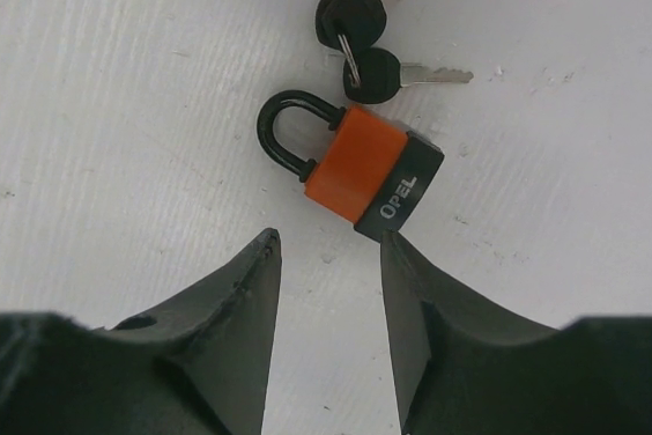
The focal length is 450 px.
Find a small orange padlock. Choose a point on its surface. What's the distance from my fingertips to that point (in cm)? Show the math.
Where the fingertips would meet: at (331, 239), depth ≈ 14.9 cm
Small orange padlock: at (373, 176), depth ≈ 17.6 cm
Forward = object depth − fingertip depth = 17.6 − 14.9 = 2.7 cm
Right of the fingertips ≈ 1.6 cm
Down from the fingertips ≈ -2.1 cm
Total distance = √(forward² + right² + down²) = √(2.7² + 1.6² + (-2.1)²) = 3.8 cm
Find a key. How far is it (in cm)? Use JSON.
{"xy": [384, 75], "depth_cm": 18.0}
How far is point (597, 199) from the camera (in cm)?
20.8
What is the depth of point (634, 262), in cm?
21.8
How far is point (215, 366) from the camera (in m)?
0.068
